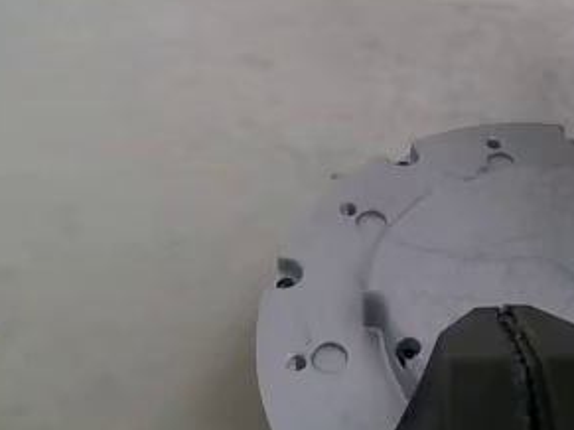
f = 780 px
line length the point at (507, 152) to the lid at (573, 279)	31mm
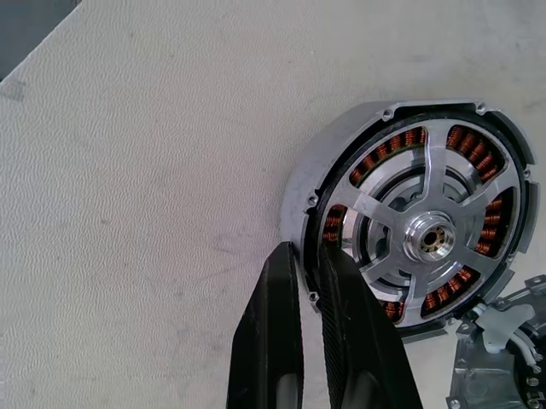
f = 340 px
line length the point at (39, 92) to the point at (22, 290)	69mm
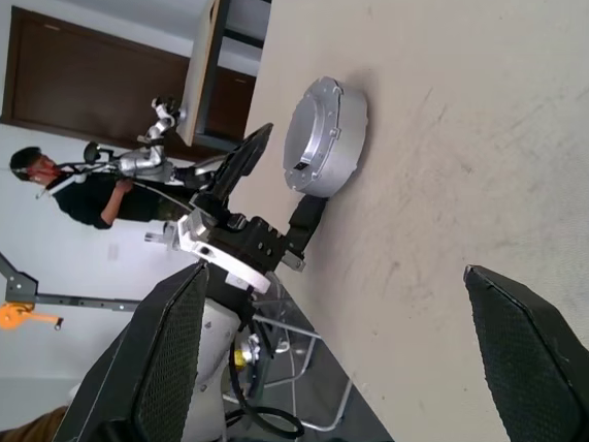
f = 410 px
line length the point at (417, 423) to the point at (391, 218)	121mm
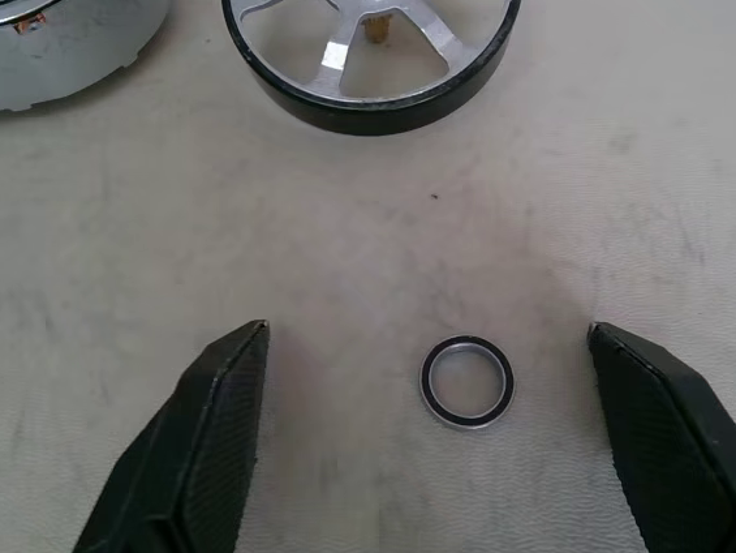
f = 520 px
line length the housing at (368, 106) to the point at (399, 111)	8mm
